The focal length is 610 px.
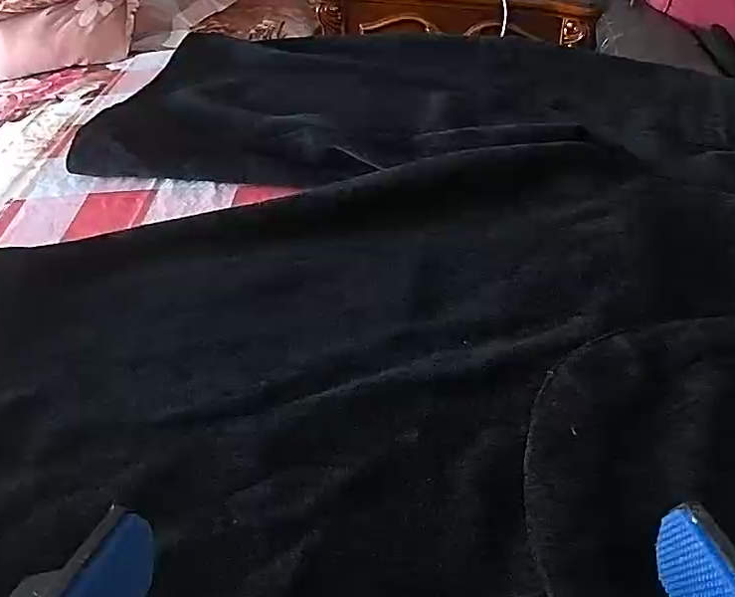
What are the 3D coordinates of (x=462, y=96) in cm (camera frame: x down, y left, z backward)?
(-17.0, -7.8, -48.9)

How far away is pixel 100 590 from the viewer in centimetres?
8.6

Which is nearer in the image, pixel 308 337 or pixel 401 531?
pixel 401 531

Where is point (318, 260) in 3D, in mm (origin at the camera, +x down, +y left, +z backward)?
(-22, 28, -349)

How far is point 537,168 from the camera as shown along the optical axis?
36.4 cm

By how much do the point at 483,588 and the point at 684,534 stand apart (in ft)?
0.455

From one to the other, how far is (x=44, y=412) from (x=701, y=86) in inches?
22.67

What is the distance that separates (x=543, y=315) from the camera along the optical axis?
314 millimetres

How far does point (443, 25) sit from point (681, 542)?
119.7cm

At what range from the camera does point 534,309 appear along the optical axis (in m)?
0.317

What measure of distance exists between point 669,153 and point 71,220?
0.443 meters

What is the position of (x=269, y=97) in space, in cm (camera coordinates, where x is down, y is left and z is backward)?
(-17.2, 8.5, -50.0)

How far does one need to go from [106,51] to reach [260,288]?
1.057m

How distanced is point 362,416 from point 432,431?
0.032 metres

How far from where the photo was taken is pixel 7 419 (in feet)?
0.889

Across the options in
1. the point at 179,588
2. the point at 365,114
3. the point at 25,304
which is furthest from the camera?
the point at 365,114

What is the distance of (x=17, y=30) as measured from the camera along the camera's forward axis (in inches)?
40.68

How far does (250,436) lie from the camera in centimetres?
26.9

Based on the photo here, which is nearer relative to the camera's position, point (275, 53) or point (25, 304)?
point (25, 304)

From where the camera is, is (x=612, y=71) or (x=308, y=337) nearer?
(x=308, y=337)

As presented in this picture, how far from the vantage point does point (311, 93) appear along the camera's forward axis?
0.500m

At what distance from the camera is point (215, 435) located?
0.269 metres

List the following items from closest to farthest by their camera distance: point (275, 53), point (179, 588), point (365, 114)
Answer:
point (179, 588)
point (365, 114)
point (275, 53)
